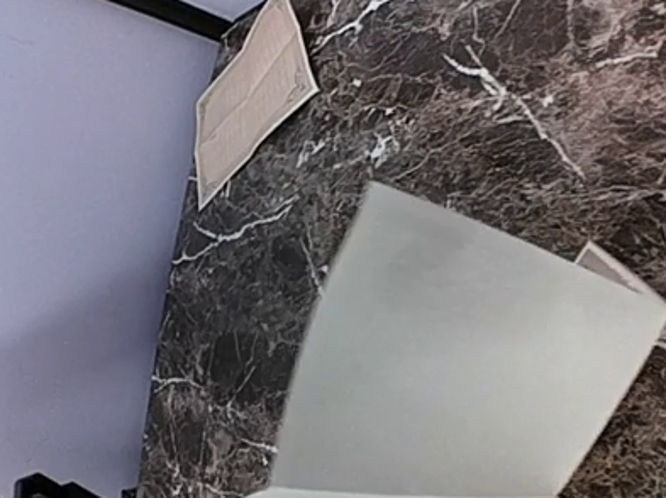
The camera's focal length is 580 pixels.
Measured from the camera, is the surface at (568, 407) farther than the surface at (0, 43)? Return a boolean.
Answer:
False
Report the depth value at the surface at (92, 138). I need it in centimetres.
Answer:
75.2 centimeters.
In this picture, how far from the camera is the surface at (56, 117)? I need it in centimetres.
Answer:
72.1 centimeters.
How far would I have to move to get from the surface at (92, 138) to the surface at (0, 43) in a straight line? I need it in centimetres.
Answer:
19.1 centimeters.
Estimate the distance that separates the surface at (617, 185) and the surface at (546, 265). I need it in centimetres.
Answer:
16.3 centimeters.
